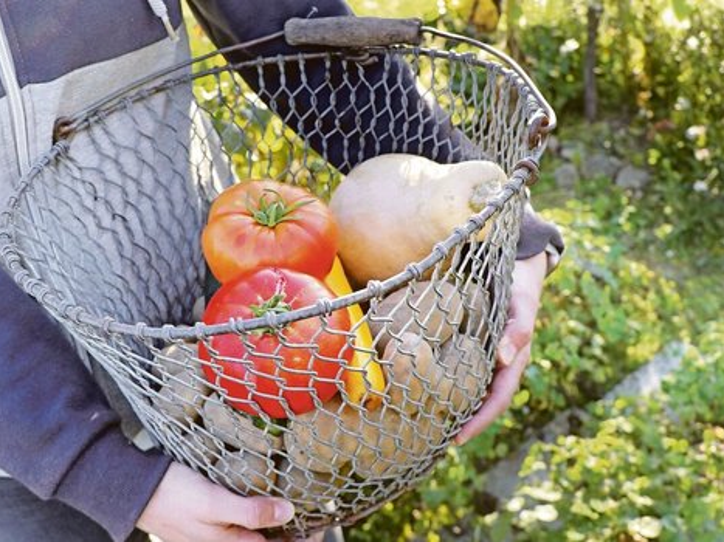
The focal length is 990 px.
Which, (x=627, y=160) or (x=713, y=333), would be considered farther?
(x=627, y=160)

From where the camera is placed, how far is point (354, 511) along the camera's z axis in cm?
87

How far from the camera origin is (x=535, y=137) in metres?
0.82

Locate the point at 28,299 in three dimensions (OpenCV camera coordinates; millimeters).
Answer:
(-288, 25, 858)

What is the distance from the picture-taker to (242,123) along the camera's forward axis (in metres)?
1.68

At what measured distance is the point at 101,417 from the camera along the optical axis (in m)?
0.84

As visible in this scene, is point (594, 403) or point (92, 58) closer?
point (92, 58)

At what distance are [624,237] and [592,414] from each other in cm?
112

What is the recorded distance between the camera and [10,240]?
814 mm

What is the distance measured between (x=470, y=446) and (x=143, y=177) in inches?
43.3

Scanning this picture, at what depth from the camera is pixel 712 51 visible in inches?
136

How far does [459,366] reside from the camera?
808 mm

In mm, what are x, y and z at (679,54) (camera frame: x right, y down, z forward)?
(1145, -779, 3566)

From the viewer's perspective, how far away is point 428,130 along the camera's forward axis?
106cm

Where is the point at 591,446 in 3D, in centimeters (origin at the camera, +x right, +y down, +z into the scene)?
(39, 30, 169)

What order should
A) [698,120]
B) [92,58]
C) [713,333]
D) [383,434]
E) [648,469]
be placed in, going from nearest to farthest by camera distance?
[383,434]
[92,58]
[648,469]
[713,333]
[698,120]

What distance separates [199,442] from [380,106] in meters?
0.45

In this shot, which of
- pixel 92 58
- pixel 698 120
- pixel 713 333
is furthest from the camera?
pixel 698 120

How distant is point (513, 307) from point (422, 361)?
198 millimetres

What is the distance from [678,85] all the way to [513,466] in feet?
6.60

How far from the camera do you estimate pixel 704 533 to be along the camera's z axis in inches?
58.9

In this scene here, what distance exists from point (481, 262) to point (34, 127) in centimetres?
43

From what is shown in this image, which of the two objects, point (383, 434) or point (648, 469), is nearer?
point (383, 434)
